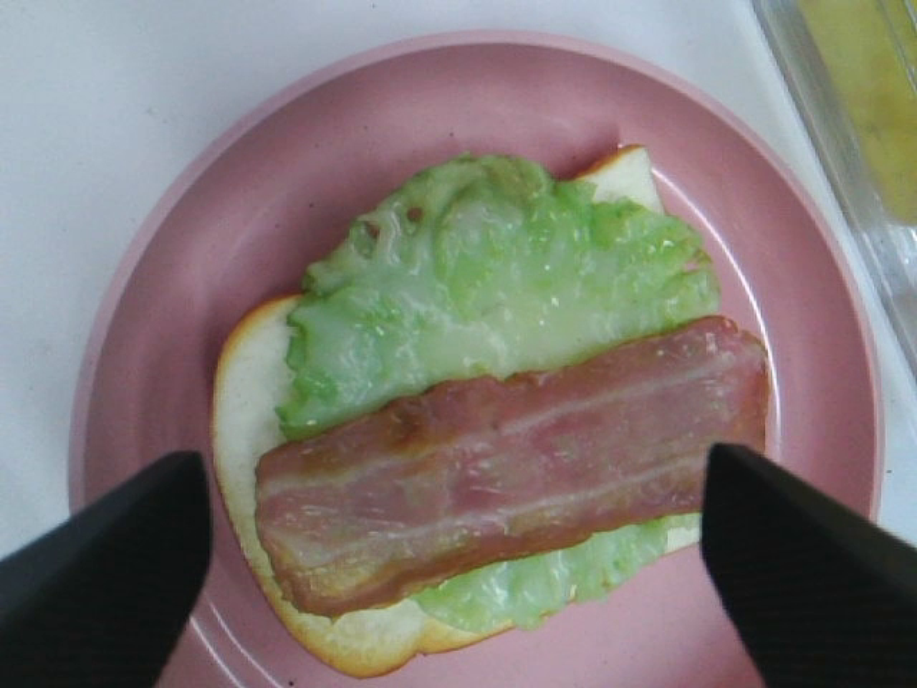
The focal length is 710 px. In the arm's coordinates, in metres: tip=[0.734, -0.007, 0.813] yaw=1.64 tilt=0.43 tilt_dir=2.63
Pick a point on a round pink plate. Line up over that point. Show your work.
Round pink plate: at (272, 194)
Spot straight below the gripper: (404, 446)
Gap right in the picture: about -0.030 m
Gap up in the picture: about 0.060 m
Picture right, in the arm's axes = (cos(yaw), sin(yaw)) = (cos(1.64), sin(1.64)) = (-0.069, 0.998)
Picture up, in the arm's axes = (-sin(yaw), cos(yaw)) = (-0.998, -0.069)
Move = gap right * picture right + gap up * picture up = -0.030 * (-0.069, 0.998) + 0.060 * (-0.998, -0.069) = (-0.058, -0.034) m
Target = tip + move = (0.734, -0.007) + (-0.058, -0.034) = (0.676, -0.041) m
Length of the move = sqrt((-0.058)^2 + (-0.034)^2) = 0.067 m
Lined up already (within 0.02 m)? 0.067 >= 0.02, so no
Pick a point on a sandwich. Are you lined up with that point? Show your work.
Sandwich: at (466, 429)
Spot straight below the gripper: (404, 446)
Gap right in the picture: about 0.016 m
Gap up in the picture: about 0.003 m
Picture right, in the arm's axes = (cos(yaw), sin(yaw)) = (cos(1.64), sin(1.64)) = (-0.069, 0.998)
Picture up, in the arm's axes = (-sin(yaw), cos(yaw)) = (-0.998, -0.069)
Move = gap right * picture right + gap up * picture up = 0.016 * (-0.069, 0.998) + 0.003 * (-0.998, -0.069) = (-0.004, 0.016) m
Target = tip + move = (0.734, -0.007) + (-0.004, 0.016) = (0.730, 0.009) m
Length of the move = sqrt((-0.004)^2 + 0.016^2) = 0.016 m
Lined up (within 0.02 m)? 0.016 < 0.02, so yes
